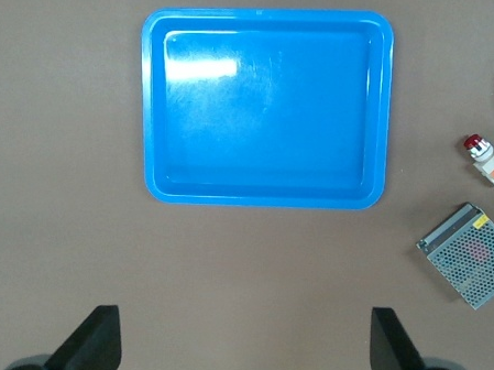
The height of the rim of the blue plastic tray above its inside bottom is 1in.
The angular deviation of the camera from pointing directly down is 13°.
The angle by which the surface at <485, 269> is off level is 1°.
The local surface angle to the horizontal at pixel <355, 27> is 62°.
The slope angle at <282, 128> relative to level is 0°.
